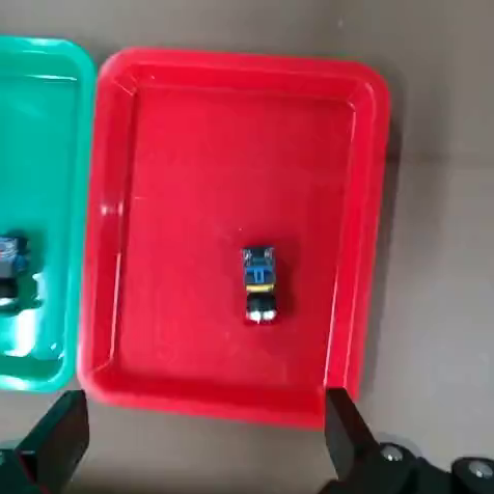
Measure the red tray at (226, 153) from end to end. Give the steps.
Physical span ≈ 32.8 cm
Edges: (217, 415), (247, 55)
Apparent span = √((247 - 217)² + (415 - 55)²) = 361 px
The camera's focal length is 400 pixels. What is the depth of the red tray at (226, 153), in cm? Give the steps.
Depth = focal length · physical span / apparent span = 400 · 32.8 / 361 = 36.3 cm
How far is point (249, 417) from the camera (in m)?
0.371
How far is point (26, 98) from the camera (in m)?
0.397
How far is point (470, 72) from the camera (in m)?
0.374
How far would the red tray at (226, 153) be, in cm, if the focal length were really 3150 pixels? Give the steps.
Depth = focal length · physical span / apparent span = 3150 · 32.8 / 361 = 286.2 cm
